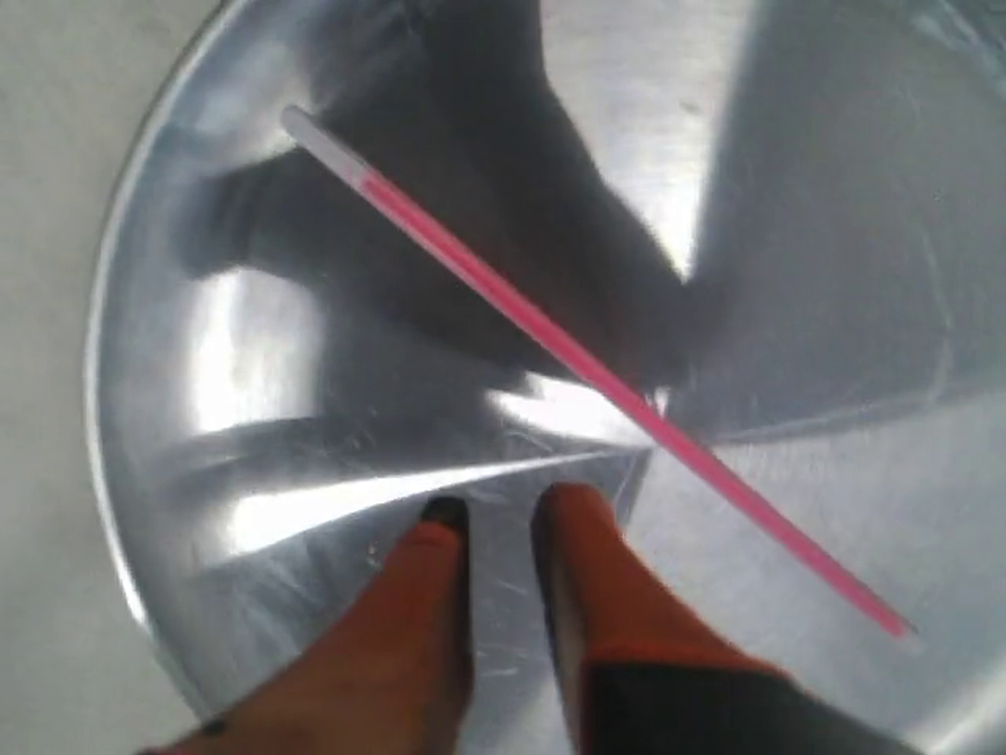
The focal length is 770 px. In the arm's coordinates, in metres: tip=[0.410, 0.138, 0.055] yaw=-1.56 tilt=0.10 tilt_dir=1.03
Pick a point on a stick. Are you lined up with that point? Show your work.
Stick: pixel (582, 356)
Where the gripper would land: (528, 403)
Offset right in the image ≈ 0.012 m
Offset up in the image ≈ 0.012 m
Image right, in the arm's axes = (cos(yaw), sin(yaw)) = (cos(-1.56), sin(-1.56)) = (0.011, -1.000)
Image up, in the arm's axes = (-sin(yaw), cos(yaw)) = (1.000, 0.011)
Move = offset right * image right + offset up * image up = 0.012 * (0.011, -1.000) + 0.012 * (1.000, 0.011) = (0.012, -0.012) m
New position = tip + move = (0.410, 0.138) + (0.012, -0.012) = (0.422, 0.126) m
Length of the move = sqrt(0.012^2 + (-0.012)^2) = 0.017 m
Lined up (within 0.02 m)? 0.017 < 0.02, so yes
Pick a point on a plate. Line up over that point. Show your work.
Plate: pixel (175, 379)
Where the gripper would land: (528, 403)
Offset right in the image ≈ -0.084 m
Offset up in the image ≈ 0.003 m
Image right, in the arm's axes = (cos(yaw), sin(yaw)) = (cos(-1.56), sin(-1.56)) = (0.011, -1.000)
Image up, in the arm's axes = (-sin(yaw), cos(yaw)) = (1.000, 0.011)
Move = offset right * image right + offset up * image up = -0.084 * (0.011, -1.000) + 0.003 * (1.000, 0.011) = (0.002, 0.084) m
New position = tip + move = (0.410, 0.138) + (0.002, 0.084) = (0.412, 0.222) m
Length of the move = sqrt(0.002^2 + 0.084^2) = 0.084 m
Lined up already (within 0.02 m)? 0.084 >= 0.02, so no
